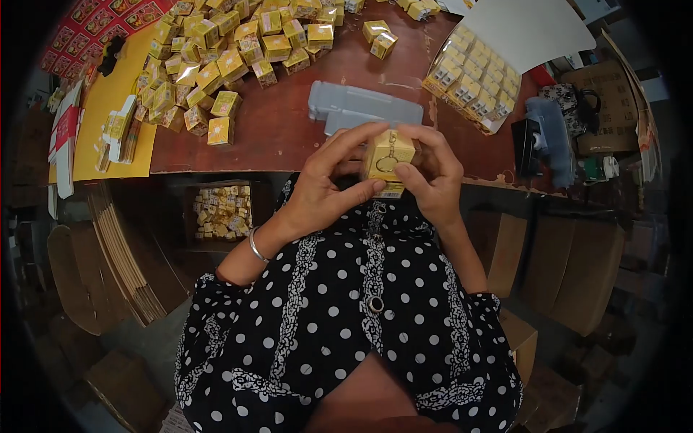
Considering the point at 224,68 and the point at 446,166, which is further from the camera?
the point at 224,68

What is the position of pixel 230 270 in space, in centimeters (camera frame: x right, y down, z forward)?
(-18.4, 9.9, 31.5)

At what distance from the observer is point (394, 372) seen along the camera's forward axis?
0.16m

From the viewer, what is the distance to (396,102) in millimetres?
364

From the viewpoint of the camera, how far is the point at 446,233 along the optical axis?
286 millimetres

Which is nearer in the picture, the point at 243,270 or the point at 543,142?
the point at 243,270

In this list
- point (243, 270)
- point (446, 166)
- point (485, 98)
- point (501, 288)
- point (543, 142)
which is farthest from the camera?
point (501, 288)

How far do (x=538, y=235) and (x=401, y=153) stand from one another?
1354 millimetres

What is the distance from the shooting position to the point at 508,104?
0.35m

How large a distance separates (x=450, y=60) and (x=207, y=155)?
20.91 inches

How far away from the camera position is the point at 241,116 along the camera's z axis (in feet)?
1.27

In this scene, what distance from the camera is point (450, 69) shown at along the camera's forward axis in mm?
335

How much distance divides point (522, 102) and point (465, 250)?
527 mm

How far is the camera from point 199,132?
0.37 m

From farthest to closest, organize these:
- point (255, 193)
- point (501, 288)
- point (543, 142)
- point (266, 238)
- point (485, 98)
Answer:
point (501, 288) → point (255, 193) → point (543, 142) → point (485, 98) → point (266, 238)

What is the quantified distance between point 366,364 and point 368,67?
0.51 metres

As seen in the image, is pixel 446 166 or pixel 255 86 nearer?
pixel 446 166

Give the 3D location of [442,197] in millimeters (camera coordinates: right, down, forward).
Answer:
(112, -13, 241)

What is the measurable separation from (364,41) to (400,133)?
0.34m

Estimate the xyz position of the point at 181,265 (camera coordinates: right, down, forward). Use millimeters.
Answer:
(-631, 218, 671)

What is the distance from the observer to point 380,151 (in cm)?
22.0

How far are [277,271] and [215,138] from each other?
0.29 metres

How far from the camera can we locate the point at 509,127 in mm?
441
